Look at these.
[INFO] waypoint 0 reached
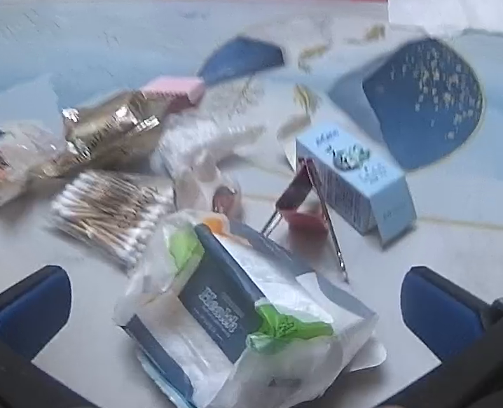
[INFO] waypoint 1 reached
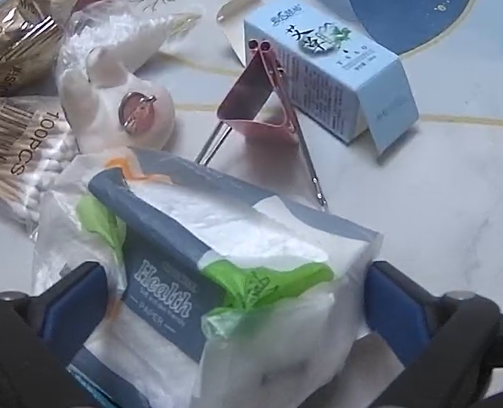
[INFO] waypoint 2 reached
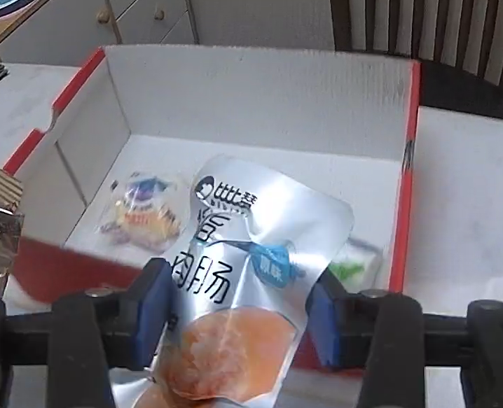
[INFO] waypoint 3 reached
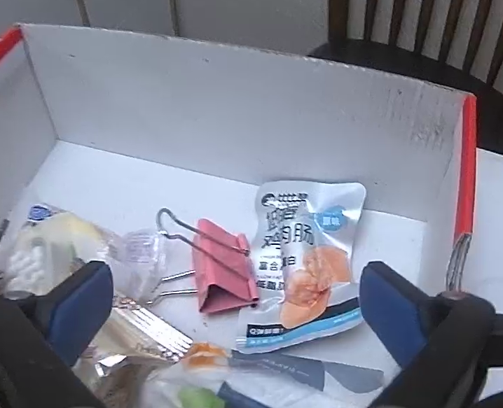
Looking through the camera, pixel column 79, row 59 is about 0.307 metres away.
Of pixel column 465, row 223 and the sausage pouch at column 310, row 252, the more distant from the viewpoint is the sausage pouch at column 310, row 252.
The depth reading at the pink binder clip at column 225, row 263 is 0.288 metres.
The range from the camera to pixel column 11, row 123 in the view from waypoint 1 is 0.221 metres.
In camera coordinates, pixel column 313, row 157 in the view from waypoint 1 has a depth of 0.225 metres.
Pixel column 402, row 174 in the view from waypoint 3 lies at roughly 0.297 metres from the camera.
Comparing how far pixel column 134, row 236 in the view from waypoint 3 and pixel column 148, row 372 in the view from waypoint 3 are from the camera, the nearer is pixel column 148, row 372 in the view from waypoint 3.
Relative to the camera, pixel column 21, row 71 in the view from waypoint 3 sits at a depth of 0.316 metres.
